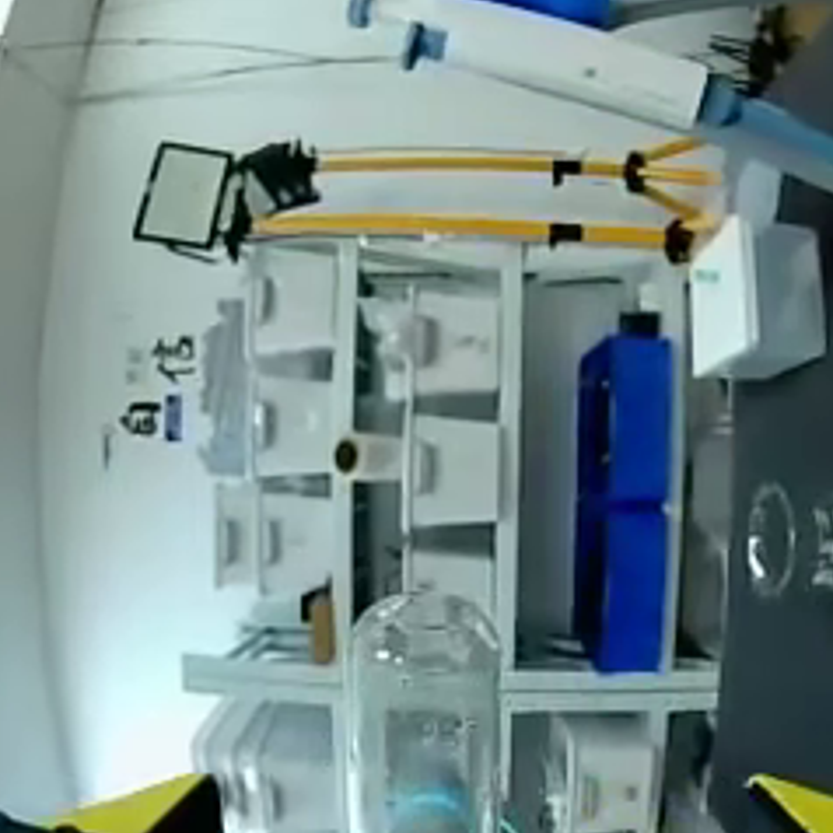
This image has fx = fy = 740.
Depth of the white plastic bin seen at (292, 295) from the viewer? 1796 mm
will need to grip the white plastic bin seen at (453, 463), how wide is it 213 mm
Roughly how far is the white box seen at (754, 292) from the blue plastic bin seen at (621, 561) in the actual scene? 1359 mm
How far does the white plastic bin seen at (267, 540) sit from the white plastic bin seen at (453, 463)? 570 mm
